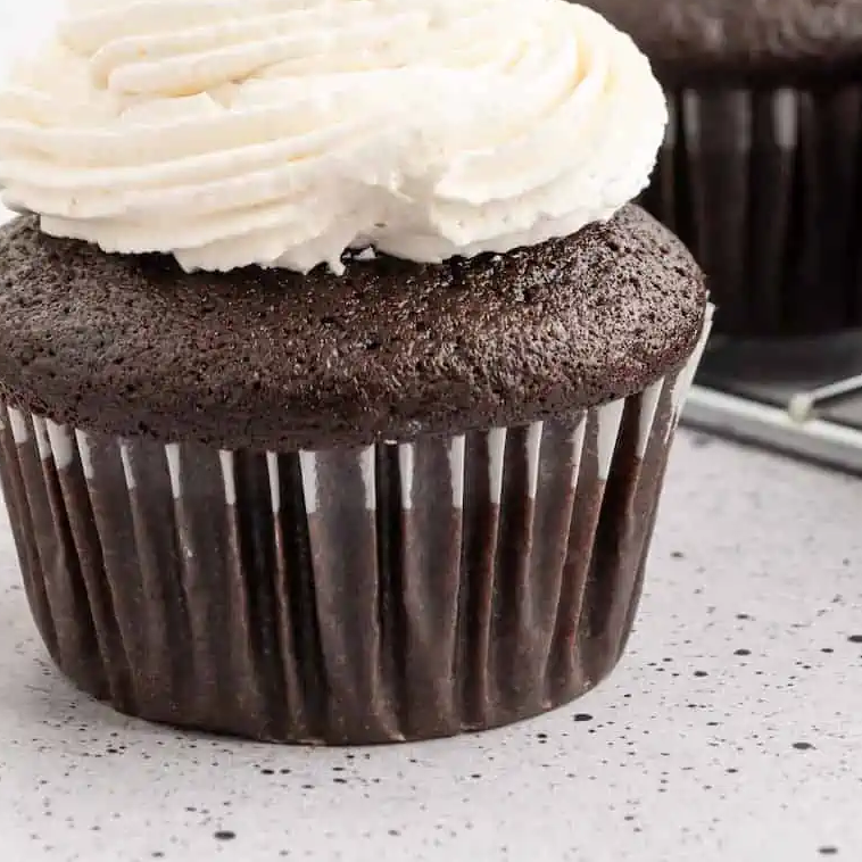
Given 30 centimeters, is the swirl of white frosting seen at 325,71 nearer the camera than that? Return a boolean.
false

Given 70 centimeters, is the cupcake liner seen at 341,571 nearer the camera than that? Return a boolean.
true

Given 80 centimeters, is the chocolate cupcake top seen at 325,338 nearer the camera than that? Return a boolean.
true

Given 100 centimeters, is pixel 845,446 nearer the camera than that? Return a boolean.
true

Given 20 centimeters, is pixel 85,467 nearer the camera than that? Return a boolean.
false

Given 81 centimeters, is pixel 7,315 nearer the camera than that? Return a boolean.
true

